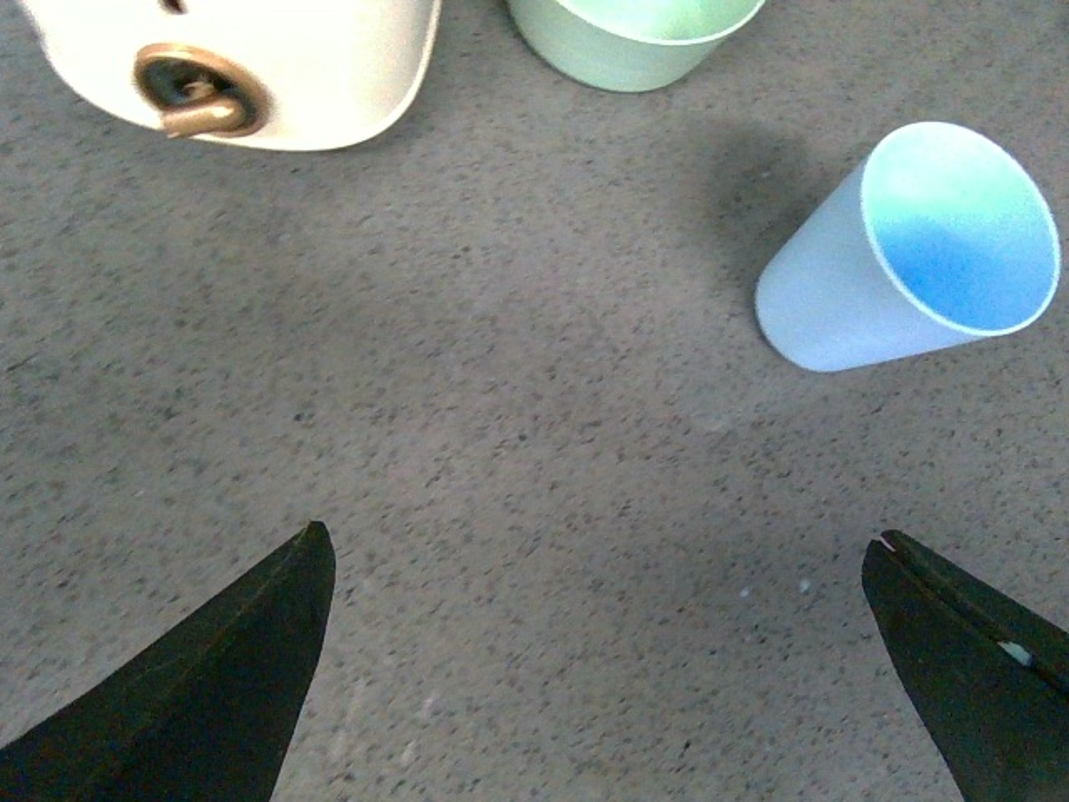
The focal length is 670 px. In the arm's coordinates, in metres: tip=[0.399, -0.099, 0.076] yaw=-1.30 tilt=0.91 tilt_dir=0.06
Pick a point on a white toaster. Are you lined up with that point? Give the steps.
White toaster: at (254, 74)
Where the gripper would land, going straight down: (443, 610)
Offset right in the image ≈ -0.079 m
Offset up in the image ≈ 0.151 m
Image right, in the arm's axes = (cos(yaw), sin(yaw)) = (cos(-1.30), sin(-1.30)) = (0.267, -0.964)
Image up, in the arm's axes = (-sin(yaw), cos(yaw)) = (0.964, 0.267)
Move = offset right · image right + offset up · image up = -0.079 · (0.267, -0.964) + 0.151 · (0.964, 0.267) = (0.124, 0.116) m
New position = tip + move = (0.399, -0.099) + (0.124, 0.116) = (0.523, 0.017) m
Distance to move = √(0.124² + 0.116²) = 0.170 m
Lined up (within 0.02 m)? 0.170 ≥ 0.02, so no
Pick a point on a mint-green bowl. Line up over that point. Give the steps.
Mint-green bowl: at (618, 45)
Where the gripper would land, going straight down: (443, 610)
Offset right in the image ≈ 0.047 m
Offset up in the image ≈ 0.213 m
Image right, in the arm's axes = (cos(yaw), sin(yaw)) = (cos(-1.30), sin(-1.30)) = (0.267, -0.964)
Image up, in the arm's axes = (-sin(yaw), cos(yaw)) = (0.964, 0.267)
Move = offset right · image right + offset up · image up = 0.047 · (0.267, -0.964) + 0.213 · (0.964, 0.267) = (0.218, 0.012) m
New position = tip + move = (0.399, -0.099) + (0.218, 0.012) = (0.617, -0.087) m
Distance to move = √(0.218² + 0.012²) = 0.218 m
Lined up already (within 0.02 m)? 0.218 ≥ 0.02, so no
